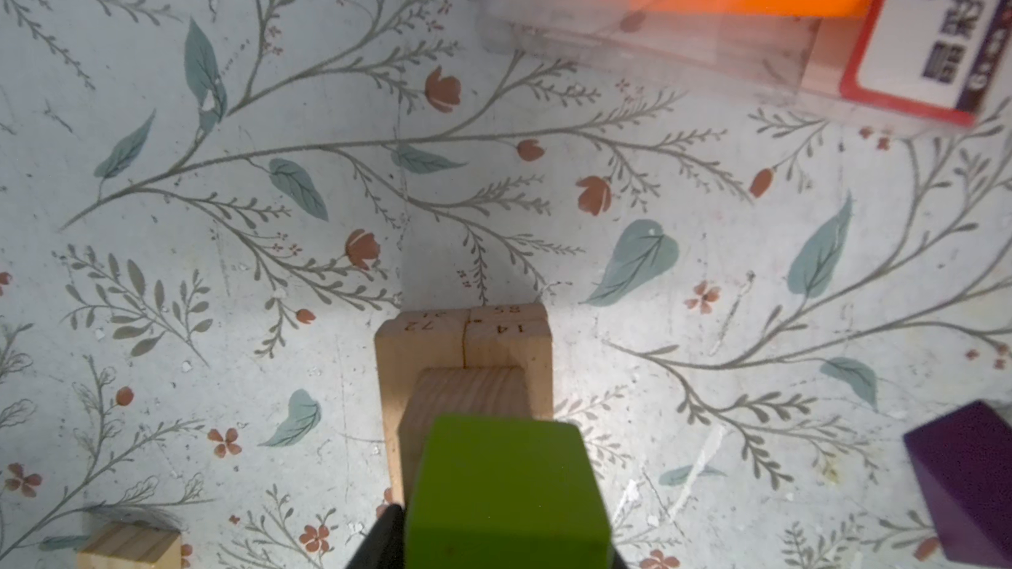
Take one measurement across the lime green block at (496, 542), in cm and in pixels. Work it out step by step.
Physical size: about 3.0 cm
Edge pixels: (406, 542), (610, 542)
Apparent size = 610 - 406 = 204 px
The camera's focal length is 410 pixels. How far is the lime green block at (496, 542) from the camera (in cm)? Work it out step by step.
Distance from the camera = focal length * physical size / apparent size = 410 * 3.0 / 204 = 6.0 cm
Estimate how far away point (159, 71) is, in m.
0.13
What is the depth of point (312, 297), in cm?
14.2
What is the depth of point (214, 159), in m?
0.13
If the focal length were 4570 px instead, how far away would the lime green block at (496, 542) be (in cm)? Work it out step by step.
Distance from the camera = focal length * physical size / apparent size = 4570 * 3.0 / 204 = 67.2 cm
